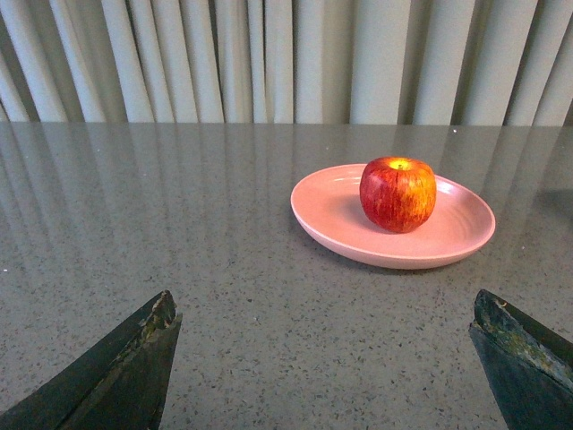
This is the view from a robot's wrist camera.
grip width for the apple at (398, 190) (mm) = 68
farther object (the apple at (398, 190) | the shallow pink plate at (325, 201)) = shallow pink plate
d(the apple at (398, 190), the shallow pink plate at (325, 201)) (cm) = 10.1
